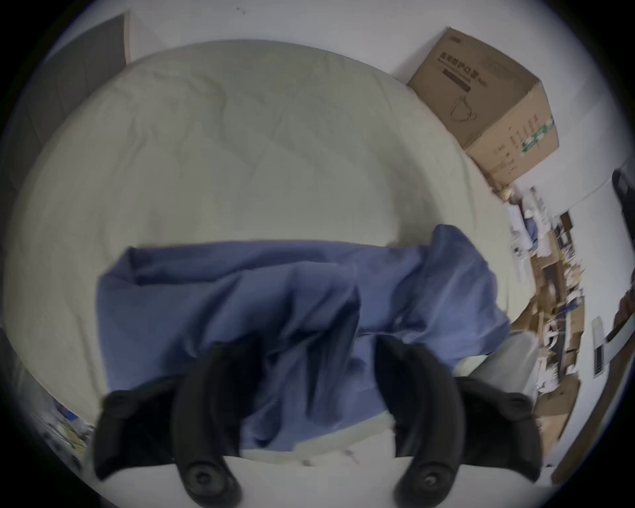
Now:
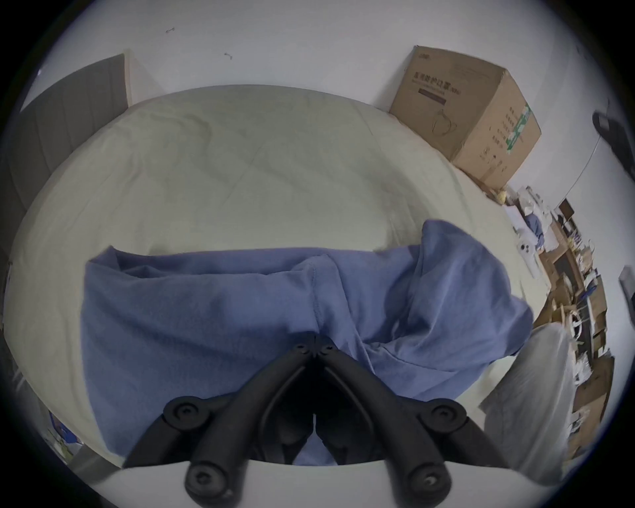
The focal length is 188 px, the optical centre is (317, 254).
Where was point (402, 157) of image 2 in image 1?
[419, 142]
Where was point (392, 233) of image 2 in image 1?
[404, 227]
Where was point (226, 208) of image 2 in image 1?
[246, 190]
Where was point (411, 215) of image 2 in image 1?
[423, 210]
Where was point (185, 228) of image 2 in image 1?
[204, 211]
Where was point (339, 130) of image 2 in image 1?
[359, 104]
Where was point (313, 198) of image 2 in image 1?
[333, 184]
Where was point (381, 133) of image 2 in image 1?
[401, 111]
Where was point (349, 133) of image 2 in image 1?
[369, 108]
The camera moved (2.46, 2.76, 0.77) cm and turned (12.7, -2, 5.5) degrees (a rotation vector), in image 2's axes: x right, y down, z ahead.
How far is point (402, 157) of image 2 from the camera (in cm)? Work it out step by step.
Match in image 1: (419, 142)
Lens distortion: too large to triangulate
Depth ~ 36.5 cm
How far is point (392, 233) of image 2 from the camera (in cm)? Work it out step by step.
Match in image 1: (404, 227)
Lens distortion: too large to triangulate
Depth ~ 20.5 cm
